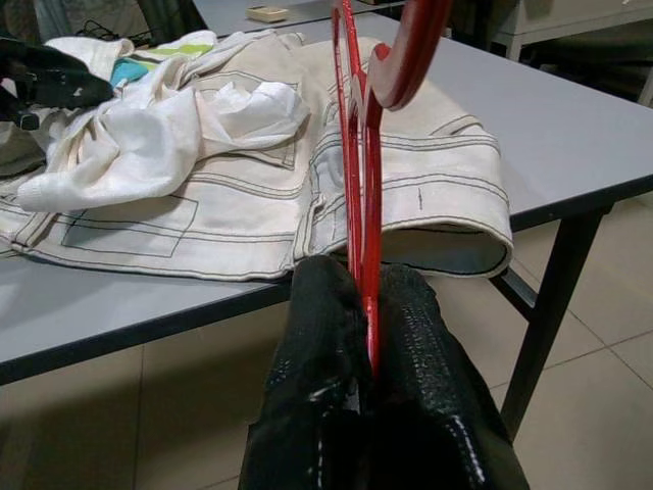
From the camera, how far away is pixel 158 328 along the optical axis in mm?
230

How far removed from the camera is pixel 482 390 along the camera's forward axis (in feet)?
0.20

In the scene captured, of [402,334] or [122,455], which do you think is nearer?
[402,334]

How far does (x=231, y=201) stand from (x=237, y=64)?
0.23 metres

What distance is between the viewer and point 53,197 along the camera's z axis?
230 millimetres

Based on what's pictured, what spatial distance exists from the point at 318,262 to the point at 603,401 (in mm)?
1001

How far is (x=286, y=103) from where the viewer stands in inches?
12.46

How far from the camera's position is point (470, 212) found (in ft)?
0.64

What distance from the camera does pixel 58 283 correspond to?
0.26 metres

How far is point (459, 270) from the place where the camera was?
0.758 feet

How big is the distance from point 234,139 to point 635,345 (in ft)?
3.31

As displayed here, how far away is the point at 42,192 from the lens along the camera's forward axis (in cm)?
22.7

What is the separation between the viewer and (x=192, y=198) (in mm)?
286

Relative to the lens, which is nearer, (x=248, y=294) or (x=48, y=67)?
(x=248, y=294)

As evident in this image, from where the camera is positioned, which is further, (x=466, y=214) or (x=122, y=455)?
(x=122, y=455)

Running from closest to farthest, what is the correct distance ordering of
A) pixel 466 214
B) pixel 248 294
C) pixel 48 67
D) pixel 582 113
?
pixel 466 214 → pixel 248 294 → pixel 48 67 → pixel 582 113

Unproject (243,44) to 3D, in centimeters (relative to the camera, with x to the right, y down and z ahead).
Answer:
(-9.4, -23.4, 48.6)

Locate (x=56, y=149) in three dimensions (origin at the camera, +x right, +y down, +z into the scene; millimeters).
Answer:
(-183, -65, 284)

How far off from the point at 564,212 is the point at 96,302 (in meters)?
0.31

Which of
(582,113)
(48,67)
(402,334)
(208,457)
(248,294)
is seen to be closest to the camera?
(402,334)

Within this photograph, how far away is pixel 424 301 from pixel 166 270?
0.21m

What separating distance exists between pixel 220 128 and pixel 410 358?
28.4cm

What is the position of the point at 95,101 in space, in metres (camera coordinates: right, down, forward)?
(-0.184, -0.115, 0.334)
